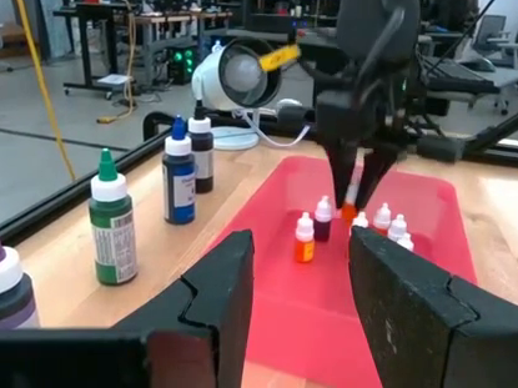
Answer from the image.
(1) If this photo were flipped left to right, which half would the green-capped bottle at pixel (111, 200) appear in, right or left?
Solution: right
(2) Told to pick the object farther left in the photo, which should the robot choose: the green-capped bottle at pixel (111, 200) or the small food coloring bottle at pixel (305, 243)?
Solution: the green-capped bottle
